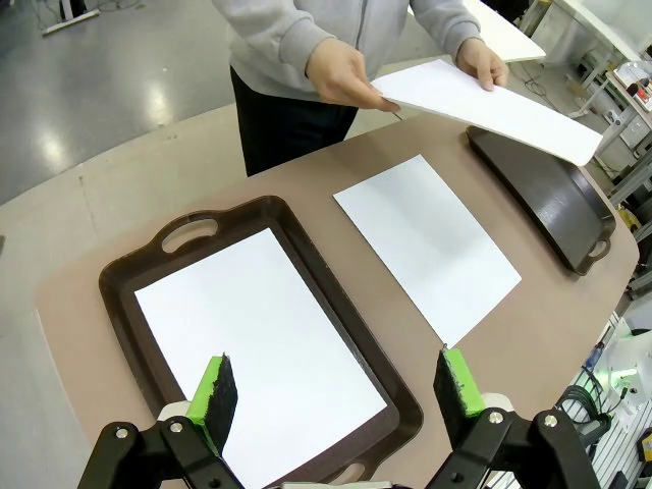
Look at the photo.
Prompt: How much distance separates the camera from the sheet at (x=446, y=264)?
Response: approximately 57.0 cm

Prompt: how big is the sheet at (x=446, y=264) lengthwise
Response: approximately 29.4 cm

